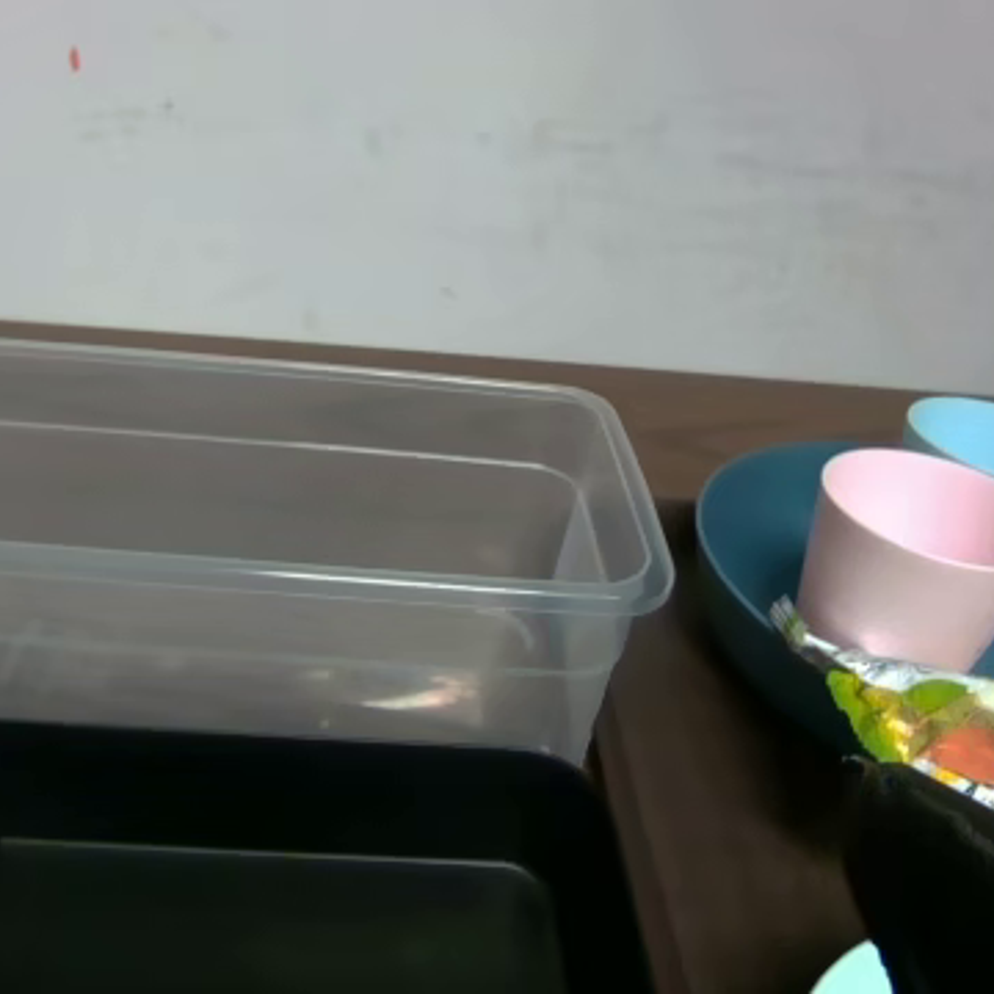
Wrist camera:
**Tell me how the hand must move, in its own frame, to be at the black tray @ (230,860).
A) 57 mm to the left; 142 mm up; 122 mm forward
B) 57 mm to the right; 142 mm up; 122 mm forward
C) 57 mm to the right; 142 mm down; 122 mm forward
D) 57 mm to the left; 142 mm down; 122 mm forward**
D

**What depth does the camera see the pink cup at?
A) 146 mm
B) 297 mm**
B

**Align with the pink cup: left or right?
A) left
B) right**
B

